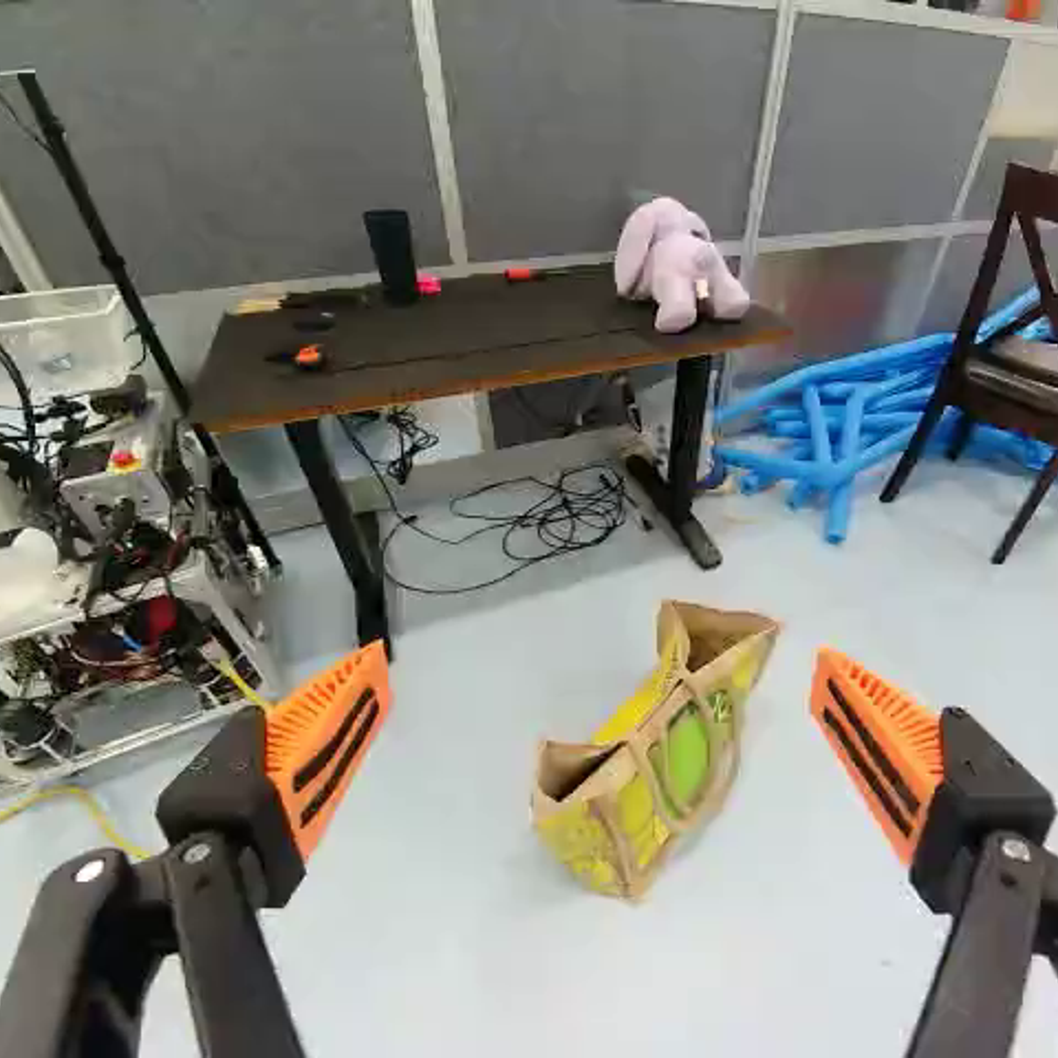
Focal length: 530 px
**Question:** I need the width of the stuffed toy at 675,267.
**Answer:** 20.6 centimetres

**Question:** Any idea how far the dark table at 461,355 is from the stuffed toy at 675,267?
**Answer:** 43.3 centimetres

